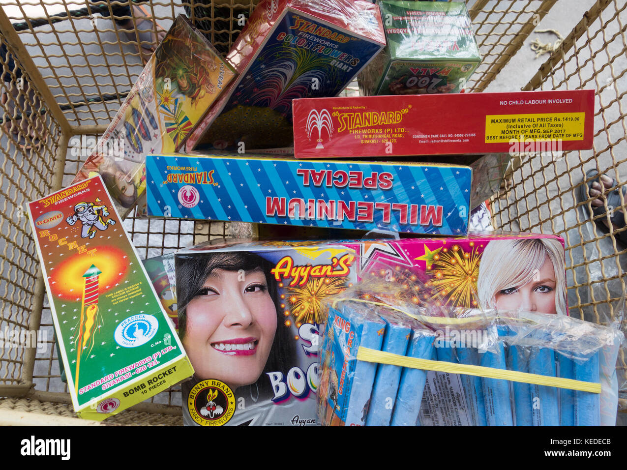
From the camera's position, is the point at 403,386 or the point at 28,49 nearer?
the point at 403,386

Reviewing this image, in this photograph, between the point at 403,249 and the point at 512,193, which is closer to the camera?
the point at 403,249

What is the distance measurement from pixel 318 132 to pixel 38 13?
1.05 m

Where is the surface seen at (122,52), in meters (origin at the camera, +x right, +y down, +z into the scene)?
(-0.38, -0.36, 0.94)

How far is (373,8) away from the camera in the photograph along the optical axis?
2.69 ft

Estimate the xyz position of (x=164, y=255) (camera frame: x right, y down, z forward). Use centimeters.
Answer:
(-29, 4, 91)

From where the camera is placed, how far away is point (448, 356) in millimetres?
531

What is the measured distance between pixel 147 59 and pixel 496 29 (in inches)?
37.5

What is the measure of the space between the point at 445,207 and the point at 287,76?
358mm

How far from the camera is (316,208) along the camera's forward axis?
802 millimetres

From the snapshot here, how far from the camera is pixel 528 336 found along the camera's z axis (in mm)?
550

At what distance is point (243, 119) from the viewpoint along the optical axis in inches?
36.1

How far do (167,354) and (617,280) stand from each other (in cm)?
124

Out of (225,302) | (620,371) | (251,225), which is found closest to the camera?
(620,371)

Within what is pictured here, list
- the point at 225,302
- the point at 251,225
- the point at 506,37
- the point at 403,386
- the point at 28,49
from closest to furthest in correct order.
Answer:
the point at 403,386
the point at 225,302
the point at 251,225
the point at 506,37
the point at 28,49

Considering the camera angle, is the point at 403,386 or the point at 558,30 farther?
the point at 558,30

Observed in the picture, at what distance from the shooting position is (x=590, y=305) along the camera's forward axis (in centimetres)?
82

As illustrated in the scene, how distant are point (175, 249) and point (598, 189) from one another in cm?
119

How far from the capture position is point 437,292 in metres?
0.77

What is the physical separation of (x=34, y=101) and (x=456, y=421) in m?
0.99

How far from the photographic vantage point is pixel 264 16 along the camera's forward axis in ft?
2.55

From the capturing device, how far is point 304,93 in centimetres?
90

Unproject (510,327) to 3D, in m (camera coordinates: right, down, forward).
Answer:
(0.23, 0.11, 0.56)
